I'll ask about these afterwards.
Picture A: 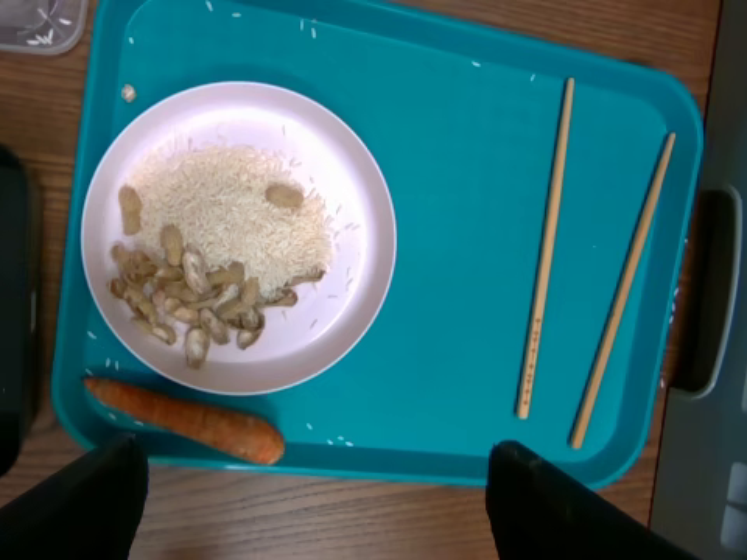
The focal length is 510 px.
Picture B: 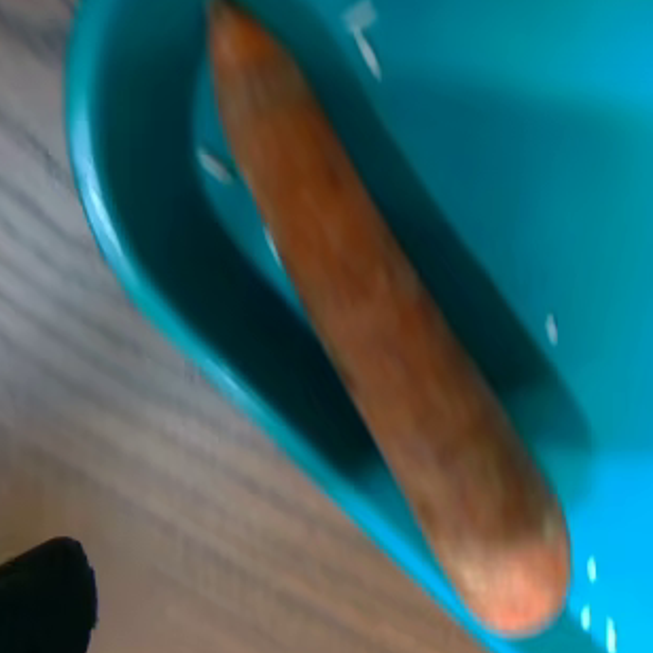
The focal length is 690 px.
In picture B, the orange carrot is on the right.
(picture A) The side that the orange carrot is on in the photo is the left.
